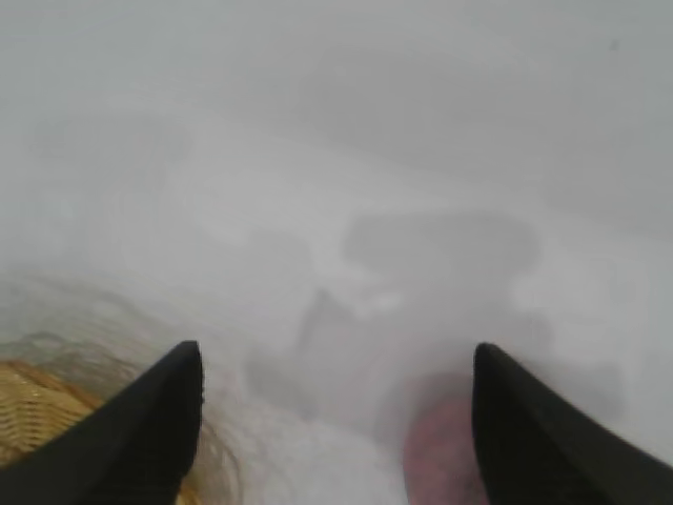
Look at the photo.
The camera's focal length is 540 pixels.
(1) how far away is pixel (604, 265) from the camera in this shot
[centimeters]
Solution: 27.0 centimetres or so.
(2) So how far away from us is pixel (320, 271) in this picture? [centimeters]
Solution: Looks like 29.7 centimetres.
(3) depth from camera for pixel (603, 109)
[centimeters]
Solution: Roughly 28.3 centimetres.
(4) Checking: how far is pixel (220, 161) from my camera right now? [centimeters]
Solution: About 31.8 centimetres.
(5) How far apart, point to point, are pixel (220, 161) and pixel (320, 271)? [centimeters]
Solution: The distance is about 9.0 centimetres.
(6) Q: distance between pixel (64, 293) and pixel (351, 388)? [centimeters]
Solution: About 18.0 centimetres, straight-line.
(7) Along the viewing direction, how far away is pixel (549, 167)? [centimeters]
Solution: I'd say 28.3 centimetres.
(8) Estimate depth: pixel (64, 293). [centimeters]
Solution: That's 32.2 centimetres.
